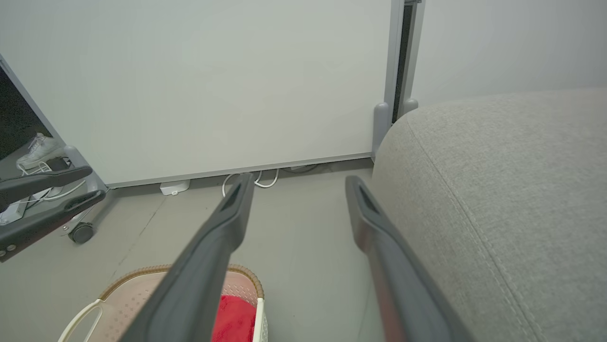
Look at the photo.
1. Estimate the camera's range to the seat seen at column 498, row 199.
19.8 centimeters.
2. Quick one: depth of the spot at column 119, row 259?
62.7 centimeters.
3. Is it the spot at column 243, row 122 or the spot at column 546, row 207 that's closer to the camera?
The spot at column 546, row 207.
4. In this picture, how far from the camera is the spot at column 348, row 58?
56.0 centimeters.
